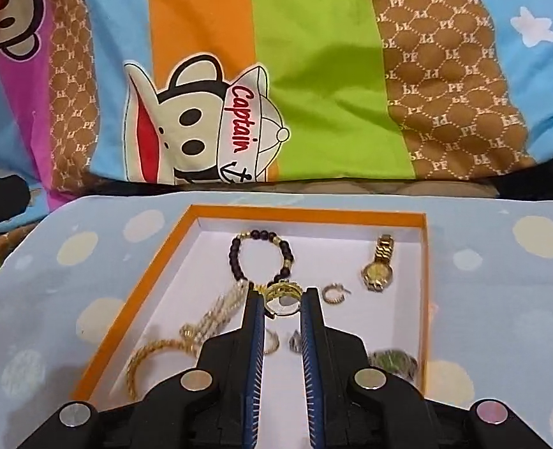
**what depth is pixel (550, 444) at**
6.4 in or so.

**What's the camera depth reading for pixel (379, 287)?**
Roughly 11.1 in from the viewpoint.

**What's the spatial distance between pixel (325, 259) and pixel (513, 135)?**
Roughly 9.1 in.

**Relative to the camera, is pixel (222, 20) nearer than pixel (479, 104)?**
no

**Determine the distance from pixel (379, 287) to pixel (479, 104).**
Straight line: 9.3 in.

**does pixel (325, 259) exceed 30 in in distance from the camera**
no

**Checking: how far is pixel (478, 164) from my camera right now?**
Its depth is about 15.2 in.

